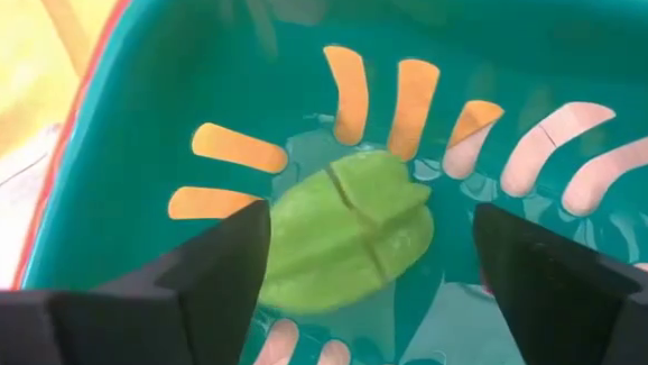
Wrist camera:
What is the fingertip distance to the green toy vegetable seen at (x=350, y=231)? About 1.7in.
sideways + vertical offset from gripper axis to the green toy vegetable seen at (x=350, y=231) 0.2in to the left; 0.9in down.
